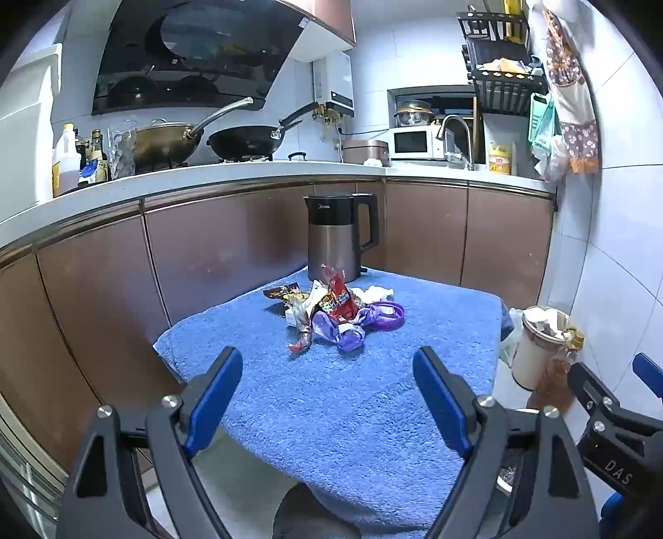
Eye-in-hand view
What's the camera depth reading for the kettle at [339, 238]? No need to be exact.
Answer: Roughly 26 inches from the viewpoint.
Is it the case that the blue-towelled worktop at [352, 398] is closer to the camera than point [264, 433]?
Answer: no
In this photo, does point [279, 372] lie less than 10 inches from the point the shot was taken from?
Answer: no
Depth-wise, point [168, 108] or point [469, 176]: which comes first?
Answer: It looks like point [168, 108] is nearer.
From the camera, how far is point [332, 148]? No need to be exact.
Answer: About 68 inches from the camera.
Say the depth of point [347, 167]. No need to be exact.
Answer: 38 inches, roughly.
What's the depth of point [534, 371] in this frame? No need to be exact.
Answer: Approximately 27 inches.
